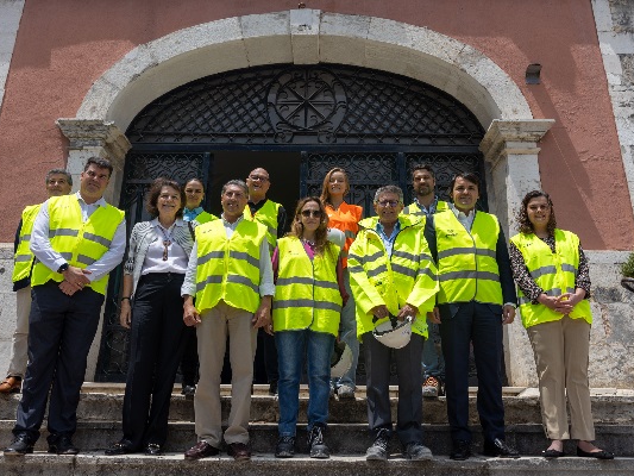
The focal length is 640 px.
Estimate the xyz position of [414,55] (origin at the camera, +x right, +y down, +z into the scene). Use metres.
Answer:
(1.03, -1.94, 6.84)

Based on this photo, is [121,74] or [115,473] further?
[121,74]

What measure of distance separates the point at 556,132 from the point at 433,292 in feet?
11.3

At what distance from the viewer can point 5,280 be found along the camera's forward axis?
221 inches

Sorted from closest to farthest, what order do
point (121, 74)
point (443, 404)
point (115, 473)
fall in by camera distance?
point (115, 473) → point (443, 404) → point (121, 74)

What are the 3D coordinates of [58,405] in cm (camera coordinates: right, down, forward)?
(-148, 96, 361)

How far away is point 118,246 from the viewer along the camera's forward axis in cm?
399

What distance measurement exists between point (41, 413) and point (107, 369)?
245cm

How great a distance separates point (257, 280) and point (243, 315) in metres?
0.24

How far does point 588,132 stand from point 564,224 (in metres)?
1.02

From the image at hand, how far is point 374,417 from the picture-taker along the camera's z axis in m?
3.58

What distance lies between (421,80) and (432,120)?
0.47 metres

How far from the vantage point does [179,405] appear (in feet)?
13.8

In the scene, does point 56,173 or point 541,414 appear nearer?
point 541,414

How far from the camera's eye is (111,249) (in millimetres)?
3949

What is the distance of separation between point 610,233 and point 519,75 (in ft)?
6.06

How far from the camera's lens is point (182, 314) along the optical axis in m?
3.82

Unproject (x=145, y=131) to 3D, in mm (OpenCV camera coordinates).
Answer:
(-1891, -1175, 6997)

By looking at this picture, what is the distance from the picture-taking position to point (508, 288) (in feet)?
13.2

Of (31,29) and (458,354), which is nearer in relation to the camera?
(458,354)

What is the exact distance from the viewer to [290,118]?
277 inches

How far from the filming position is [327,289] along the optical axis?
12.7 feet

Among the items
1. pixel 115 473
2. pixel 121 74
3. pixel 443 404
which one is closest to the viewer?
pixel 115 473
